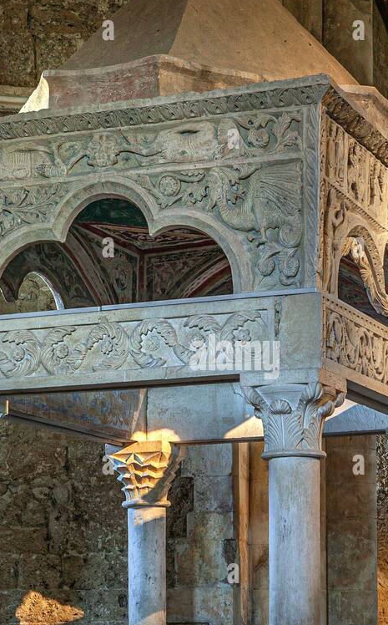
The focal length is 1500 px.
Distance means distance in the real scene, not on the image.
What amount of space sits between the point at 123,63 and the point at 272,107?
0.92 meters

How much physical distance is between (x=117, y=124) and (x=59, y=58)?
480 cm

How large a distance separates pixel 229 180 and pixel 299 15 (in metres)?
4.39

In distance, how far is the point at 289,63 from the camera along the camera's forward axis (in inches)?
302

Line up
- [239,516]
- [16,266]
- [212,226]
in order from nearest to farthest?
[212,226], [16,266], [239,516]

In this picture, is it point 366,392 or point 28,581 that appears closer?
point 366,392

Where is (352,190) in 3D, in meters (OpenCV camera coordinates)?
(0.75, -0.58, 7.15)

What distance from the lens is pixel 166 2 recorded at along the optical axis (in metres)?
7.82

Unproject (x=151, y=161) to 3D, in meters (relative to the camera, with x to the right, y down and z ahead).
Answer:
(-0.20, -0.69, 7.01)

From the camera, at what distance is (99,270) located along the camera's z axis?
9.01 metres

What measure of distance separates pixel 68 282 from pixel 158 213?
1.89 m

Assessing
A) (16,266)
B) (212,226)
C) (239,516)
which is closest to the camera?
(212,226)

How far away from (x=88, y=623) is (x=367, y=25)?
491 centimetres

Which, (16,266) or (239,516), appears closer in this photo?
(16,266)

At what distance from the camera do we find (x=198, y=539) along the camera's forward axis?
33.3 feet

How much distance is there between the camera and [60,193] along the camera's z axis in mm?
7179

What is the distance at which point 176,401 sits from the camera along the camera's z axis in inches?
356

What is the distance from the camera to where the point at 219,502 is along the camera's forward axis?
10.1m

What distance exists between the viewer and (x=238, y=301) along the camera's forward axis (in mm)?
6717

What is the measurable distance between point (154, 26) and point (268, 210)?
1.41 m

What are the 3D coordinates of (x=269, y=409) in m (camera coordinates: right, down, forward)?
(0.33, 0.43, 6.68)

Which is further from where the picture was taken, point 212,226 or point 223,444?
point 223,444

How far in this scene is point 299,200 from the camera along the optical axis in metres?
6.73
